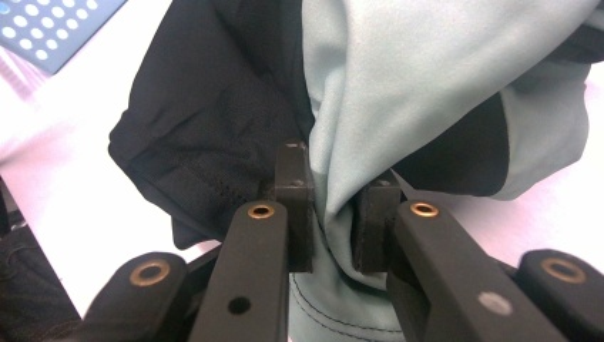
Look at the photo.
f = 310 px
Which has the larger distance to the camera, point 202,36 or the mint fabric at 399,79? point 202,36
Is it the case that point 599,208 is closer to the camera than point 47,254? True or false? true
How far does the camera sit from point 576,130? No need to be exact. 4 in
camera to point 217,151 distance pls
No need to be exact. 5 in
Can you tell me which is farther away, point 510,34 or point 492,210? point 492,210
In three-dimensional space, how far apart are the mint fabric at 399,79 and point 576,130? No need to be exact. 3 in
